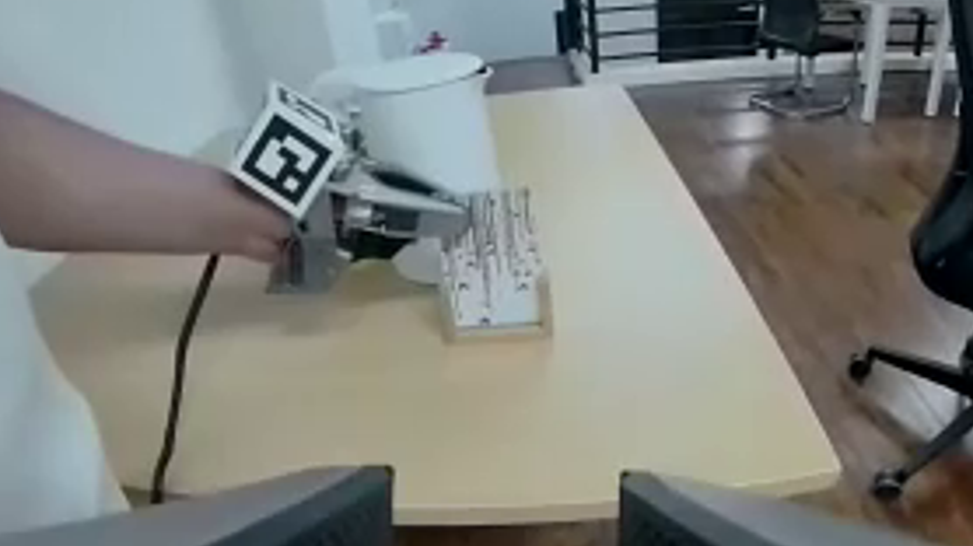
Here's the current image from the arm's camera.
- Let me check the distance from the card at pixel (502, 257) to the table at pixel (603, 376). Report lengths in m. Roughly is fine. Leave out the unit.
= 0.13
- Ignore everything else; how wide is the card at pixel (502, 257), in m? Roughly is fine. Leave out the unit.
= 0.09
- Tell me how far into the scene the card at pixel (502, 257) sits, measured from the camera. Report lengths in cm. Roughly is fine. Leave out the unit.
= 46
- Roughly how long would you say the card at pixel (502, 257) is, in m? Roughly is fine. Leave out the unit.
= 0.13
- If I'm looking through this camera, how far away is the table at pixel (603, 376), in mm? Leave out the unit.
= 423
